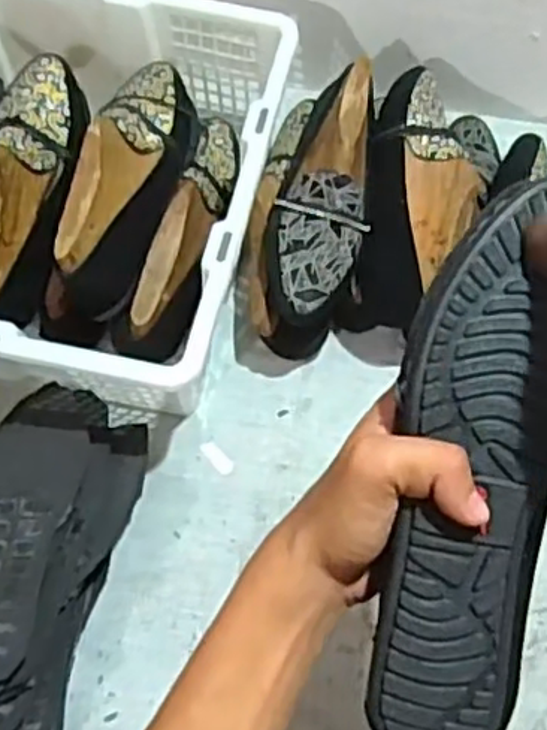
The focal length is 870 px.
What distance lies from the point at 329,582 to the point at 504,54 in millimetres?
592

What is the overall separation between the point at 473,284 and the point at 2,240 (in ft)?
1.534

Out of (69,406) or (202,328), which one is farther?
(69,406)

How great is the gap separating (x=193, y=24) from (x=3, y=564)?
1.543 feet

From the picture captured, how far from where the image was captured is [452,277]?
0.366 meters

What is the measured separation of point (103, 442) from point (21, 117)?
0.283m

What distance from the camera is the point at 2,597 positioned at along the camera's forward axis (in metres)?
0.614

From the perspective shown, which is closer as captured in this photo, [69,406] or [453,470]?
[453,470]

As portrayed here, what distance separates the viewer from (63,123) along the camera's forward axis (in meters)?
0.754

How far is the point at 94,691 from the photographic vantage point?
67.9 cm

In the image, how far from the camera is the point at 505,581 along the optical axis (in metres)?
0.361

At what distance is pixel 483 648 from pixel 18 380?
0.536 metres

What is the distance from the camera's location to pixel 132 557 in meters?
0.722

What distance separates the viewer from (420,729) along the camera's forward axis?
0.356 m

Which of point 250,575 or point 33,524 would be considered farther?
point 33,524

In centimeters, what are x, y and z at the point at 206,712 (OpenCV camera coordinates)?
(-2.7, 14.2, 36.7)

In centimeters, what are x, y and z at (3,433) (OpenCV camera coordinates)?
(-21.2, 5.3, 70.5)

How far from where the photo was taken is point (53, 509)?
659 mm

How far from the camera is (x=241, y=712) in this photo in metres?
0.368

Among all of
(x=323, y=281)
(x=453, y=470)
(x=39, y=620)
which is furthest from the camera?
(x=323, y=281)

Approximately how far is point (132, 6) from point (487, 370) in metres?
0.532

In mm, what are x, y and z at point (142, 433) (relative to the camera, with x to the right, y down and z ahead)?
(-107, 55, 729)

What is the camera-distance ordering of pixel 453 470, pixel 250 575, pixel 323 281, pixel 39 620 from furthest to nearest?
1. pixel 323 281
2. pixel 39 620
3. pixel 250 575
4. pixel 453 470
